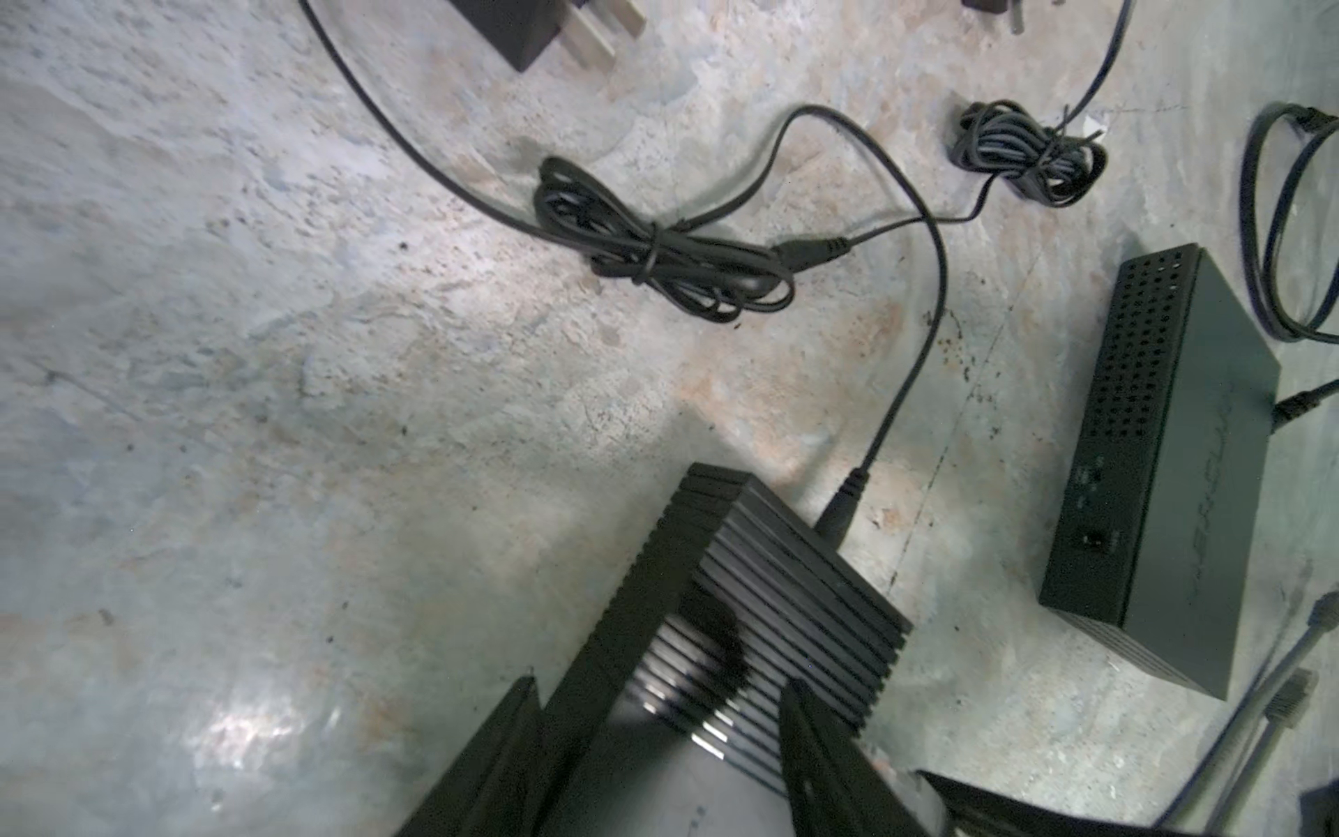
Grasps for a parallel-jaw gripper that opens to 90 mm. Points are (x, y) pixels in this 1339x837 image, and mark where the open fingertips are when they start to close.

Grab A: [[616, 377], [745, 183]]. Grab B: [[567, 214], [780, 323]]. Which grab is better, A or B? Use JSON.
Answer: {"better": "A", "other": "finger_hits_object"}

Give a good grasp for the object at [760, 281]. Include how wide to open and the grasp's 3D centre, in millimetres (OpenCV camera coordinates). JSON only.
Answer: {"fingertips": [[616, 333], [643, 180]], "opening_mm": 38, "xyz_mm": [-7, -41, 117]}

